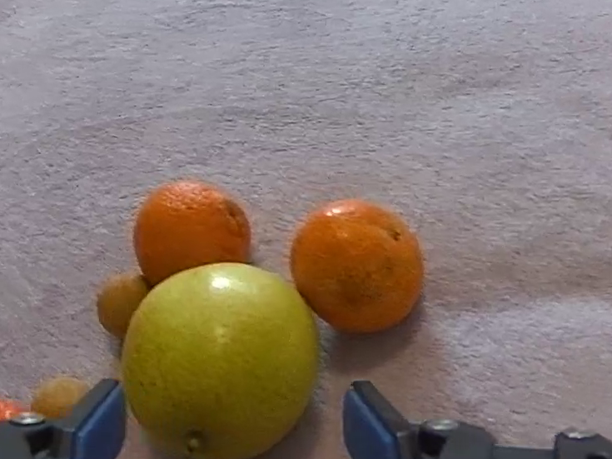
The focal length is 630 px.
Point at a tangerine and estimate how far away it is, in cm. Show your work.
Location: (359, 268)
Edges: (356, 199), (356, 332)
Size in pixels = 332 − 199 = 133 px
Physical size ≈ 4.5 cm
Distance = focal length × physical size ÷ size in pixels = 630 × 4.5 ÷ 133 = 21.3 cm
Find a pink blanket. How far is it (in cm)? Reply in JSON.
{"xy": [580, 9], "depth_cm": 29.3}
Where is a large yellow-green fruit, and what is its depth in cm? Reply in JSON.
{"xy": [220, 359], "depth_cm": 17.7}
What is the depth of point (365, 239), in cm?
20.1
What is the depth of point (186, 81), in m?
0.35
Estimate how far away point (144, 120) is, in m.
0.34
